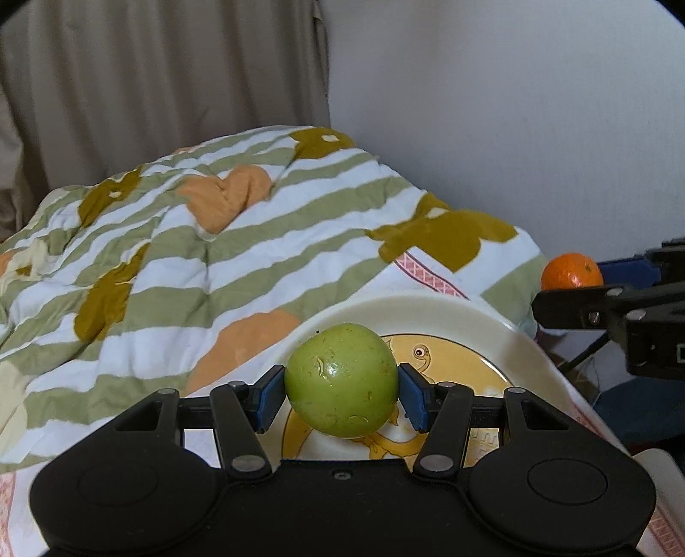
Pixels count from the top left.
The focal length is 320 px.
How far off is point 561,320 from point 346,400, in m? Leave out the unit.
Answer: 0.101
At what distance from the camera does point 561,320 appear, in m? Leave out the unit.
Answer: 0.119
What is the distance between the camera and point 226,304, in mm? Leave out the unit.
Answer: 498
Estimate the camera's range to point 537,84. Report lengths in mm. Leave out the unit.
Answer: 450
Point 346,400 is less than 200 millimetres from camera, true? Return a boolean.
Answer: True
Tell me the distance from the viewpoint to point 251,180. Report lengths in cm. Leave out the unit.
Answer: 68.6
